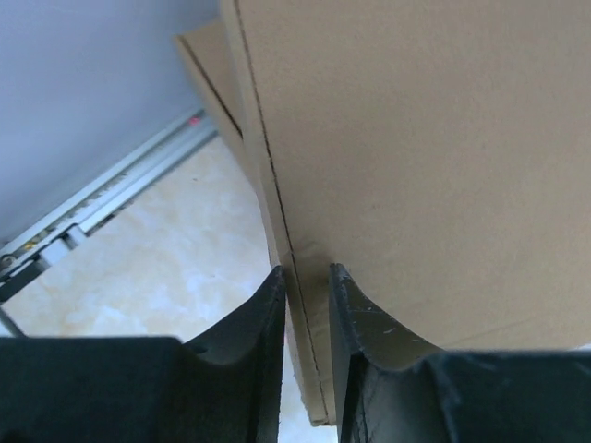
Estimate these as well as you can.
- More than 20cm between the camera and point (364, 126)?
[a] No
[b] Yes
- [a] No
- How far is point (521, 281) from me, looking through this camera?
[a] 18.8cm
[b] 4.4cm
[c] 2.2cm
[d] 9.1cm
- [a] 18.8cm
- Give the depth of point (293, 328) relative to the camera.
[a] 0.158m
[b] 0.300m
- [a] 0.158m
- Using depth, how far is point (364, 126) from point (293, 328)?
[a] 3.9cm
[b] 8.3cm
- [b] 8.3cm
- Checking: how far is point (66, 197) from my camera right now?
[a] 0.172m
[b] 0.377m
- [b] 0.377m
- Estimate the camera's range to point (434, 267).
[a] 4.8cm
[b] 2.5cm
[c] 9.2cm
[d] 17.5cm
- [d] 17.5cm
